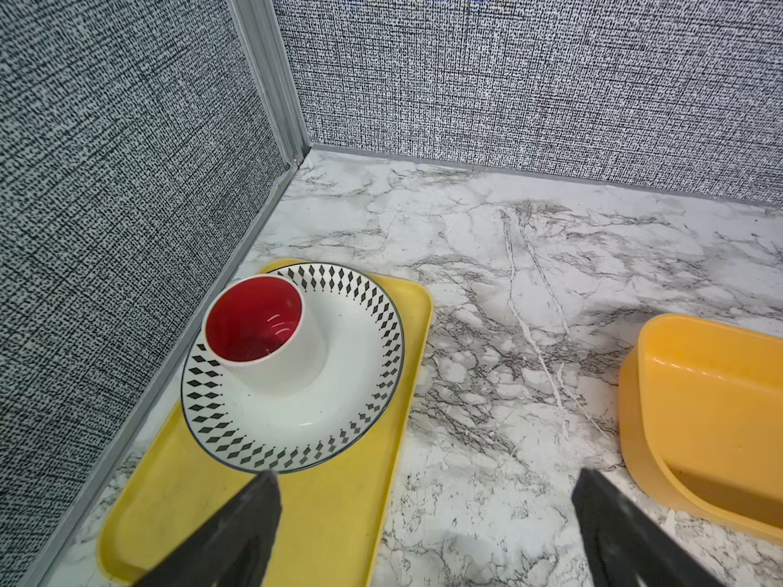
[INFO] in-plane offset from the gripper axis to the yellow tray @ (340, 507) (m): 0.068 to the left, then 0.179 down
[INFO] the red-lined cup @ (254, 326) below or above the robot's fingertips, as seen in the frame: above
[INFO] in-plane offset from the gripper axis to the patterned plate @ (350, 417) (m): 0.066 to the left, then 0.136 down
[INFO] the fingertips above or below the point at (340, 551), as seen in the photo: above
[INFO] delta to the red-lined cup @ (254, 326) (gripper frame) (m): 0.156 to the left, then 0.072 down, then 0.200 forward
